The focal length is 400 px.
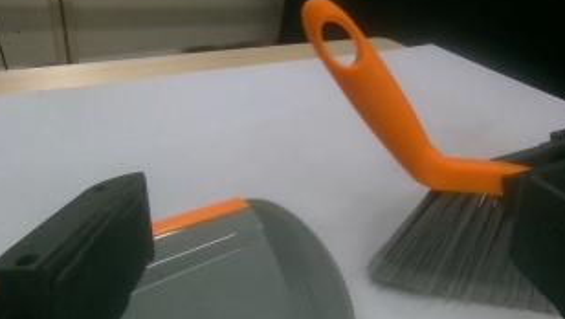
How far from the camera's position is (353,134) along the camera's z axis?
36.6 cm

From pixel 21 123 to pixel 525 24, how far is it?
98.0 centimetres

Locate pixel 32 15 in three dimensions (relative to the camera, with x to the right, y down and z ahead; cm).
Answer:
(-77.7, -44.7, 124.2)

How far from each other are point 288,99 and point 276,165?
0.398 ft

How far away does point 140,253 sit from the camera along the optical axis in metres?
0.08

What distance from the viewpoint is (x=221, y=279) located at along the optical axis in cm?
20.6

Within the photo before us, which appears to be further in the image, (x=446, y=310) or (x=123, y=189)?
(x=446, y=310)

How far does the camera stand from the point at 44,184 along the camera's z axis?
247 mm

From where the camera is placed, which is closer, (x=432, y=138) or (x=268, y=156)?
(x=268, y=156)

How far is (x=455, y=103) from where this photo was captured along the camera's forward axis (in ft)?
1.57

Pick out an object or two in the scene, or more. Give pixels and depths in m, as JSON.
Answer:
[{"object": "pan", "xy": [224, 308], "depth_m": 0.193}]

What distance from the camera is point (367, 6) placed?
1.45m

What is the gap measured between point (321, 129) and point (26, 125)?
236 mm

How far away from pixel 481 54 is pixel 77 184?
101.0cm

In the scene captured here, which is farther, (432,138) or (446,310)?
(432,138)

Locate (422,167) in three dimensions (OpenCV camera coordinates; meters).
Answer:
(0.073, 0.004, 0.204)

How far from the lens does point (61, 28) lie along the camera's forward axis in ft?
4.29

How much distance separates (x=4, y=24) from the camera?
1201 mm
